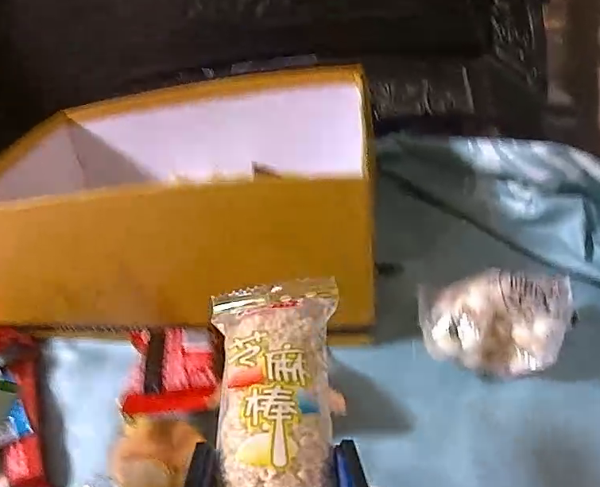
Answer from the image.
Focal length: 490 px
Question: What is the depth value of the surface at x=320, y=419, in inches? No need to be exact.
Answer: 5 in

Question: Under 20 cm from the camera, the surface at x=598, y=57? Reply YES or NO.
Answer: NO

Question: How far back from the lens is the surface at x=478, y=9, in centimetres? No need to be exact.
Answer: 46 cm

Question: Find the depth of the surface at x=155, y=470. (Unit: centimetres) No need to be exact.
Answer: 21 cm

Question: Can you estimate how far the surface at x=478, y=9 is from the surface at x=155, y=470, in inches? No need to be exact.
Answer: 20 in

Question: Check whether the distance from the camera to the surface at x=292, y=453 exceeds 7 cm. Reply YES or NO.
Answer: YES

